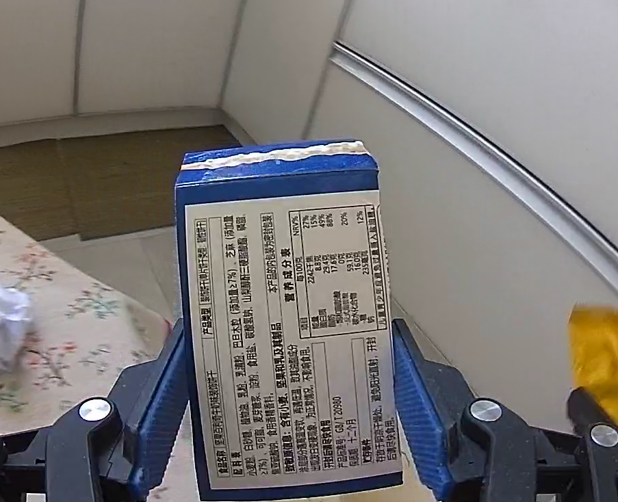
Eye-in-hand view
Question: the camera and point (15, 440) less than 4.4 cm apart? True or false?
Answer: false

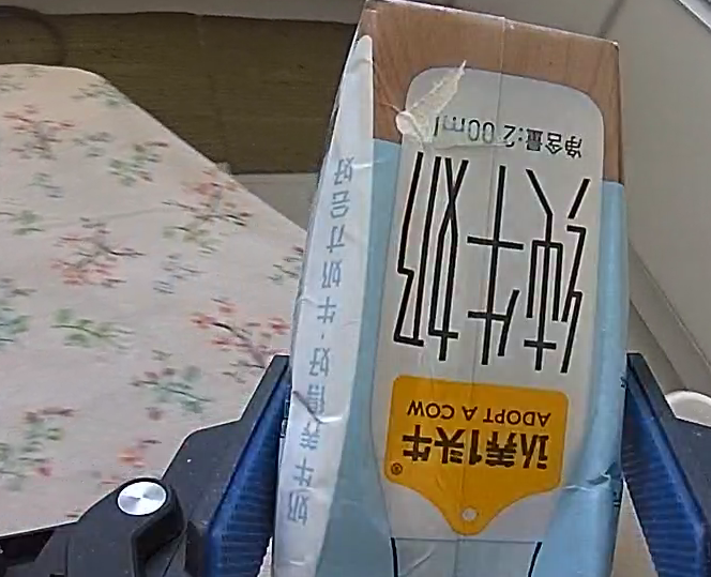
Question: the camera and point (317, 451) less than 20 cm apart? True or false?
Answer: true

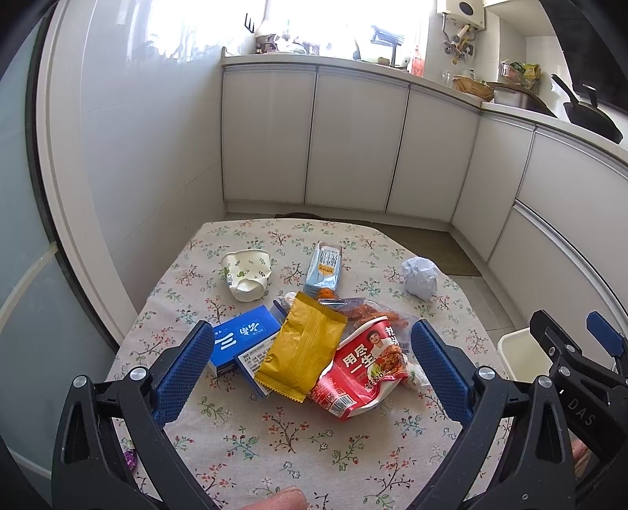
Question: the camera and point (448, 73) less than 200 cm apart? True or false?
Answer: true

